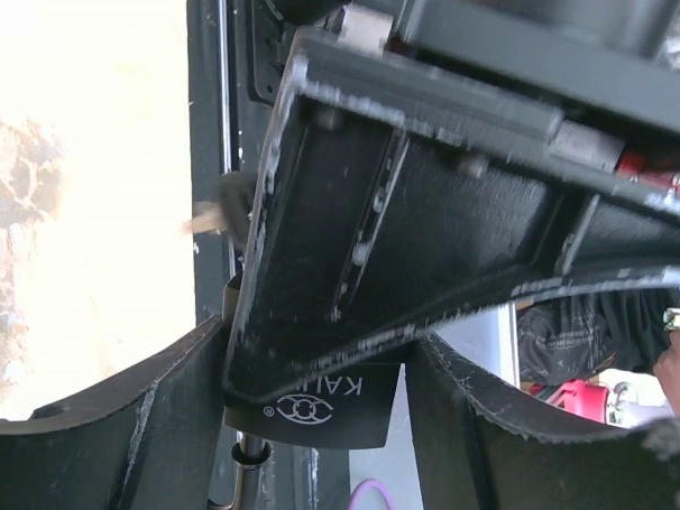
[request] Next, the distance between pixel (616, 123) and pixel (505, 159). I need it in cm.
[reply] It's about 3 centimeters.
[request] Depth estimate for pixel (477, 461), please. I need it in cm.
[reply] Around 7 centimeters.
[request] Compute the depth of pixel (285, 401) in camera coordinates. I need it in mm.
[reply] Estimated at 125 millimeters.
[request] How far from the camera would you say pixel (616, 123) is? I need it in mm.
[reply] Roughly 83 millimeters.
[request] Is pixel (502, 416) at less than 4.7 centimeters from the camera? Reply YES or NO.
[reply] NO
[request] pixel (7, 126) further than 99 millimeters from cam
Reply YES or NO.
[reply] YES
